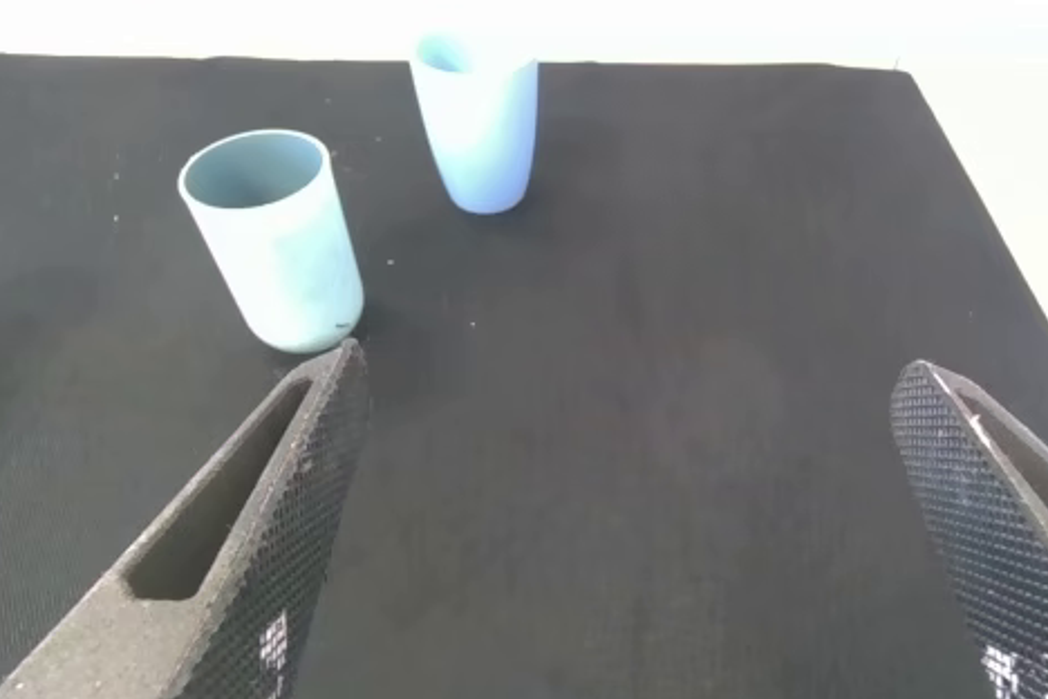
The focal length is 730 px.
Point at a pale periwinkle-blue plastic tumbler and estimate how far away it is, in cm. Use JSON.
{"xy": [478, 81], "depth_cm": 41.2}
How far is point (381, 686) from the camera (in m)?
0.290
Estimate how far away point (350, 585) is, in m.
0.318
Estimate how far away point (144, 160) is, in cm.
54.3
